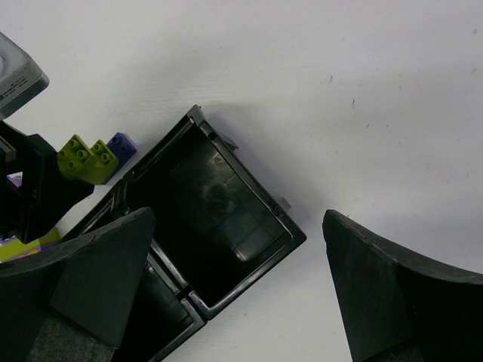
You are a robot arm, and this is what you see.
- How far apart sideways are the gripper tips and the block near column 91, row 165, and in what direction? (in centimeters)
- Left by 16.5 centimeters
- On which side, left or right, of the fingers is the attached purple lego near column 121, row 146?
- Left
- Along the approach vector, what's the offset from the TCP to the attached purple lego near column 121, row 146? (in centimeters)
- 17.6 centimeters
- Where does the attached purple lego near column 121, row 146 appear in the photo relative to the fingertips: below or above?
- Above
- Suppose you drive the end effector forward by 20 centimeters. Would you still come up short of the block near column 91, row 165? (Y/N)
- N
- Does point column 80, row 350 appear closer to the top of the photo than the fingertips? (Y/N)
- N
